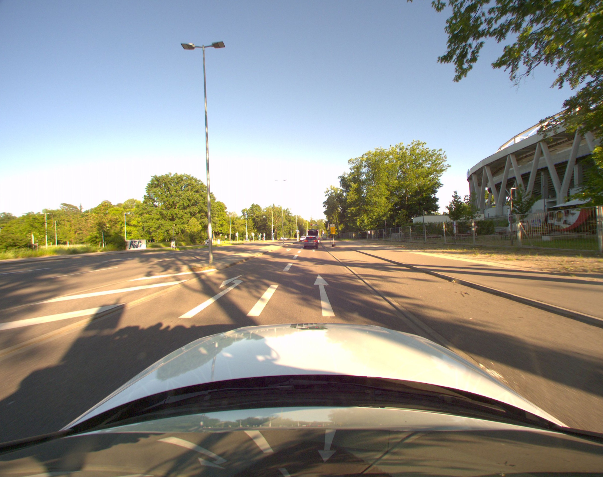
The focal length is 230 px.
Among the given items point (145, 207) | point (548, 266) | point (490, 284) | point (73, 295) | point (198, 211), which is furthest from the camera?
point (198, 211)

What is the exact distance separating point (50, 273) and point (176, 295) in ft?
31.7

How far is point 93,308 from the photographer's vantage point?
5055 millimetres

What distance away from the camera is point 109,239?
2935 centimetres

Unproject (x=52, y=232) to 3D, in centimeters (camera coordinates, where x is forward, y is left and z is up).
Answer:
(2320, 2607, 50)

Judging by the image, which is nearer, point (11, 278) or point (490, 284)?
point (490, 284)

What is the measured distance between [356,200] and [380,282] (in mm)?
56478

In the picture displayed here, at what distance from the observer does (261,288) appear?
22.4 feet

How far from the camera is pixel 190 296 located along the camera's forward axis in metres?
6.08

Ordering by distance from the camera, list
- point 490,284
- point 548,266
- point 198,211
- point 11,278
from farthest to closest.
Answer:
point 198,211, point 11,278, point 548,266, point 490,284

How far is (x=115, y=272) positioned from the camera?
10.6 m

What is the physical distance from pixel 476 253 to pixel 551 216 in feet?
70.8

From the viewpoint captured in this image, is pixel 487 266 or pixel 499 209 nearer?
pixel 487 266

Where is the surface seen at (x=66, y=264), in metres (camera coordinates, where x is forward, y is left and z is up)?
(14.34, 15.18, -1.74)

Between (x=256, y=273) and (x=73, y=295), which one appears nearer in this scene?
(x=73, y=295)

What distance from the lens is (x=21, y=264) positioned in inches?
609

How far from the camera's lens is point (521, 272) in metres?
6.84

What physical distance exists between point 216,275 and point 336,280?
15.9 feet

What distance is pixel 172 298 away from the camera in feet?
19.1

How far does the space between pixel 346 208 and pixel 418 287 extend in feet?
216

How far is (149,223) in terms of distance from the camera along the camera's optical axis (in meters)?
55.4

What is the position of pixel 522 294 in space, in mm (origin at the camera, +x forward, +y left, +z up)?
(4849, -4666, -1215)

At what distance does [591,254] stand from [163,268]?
19487mm
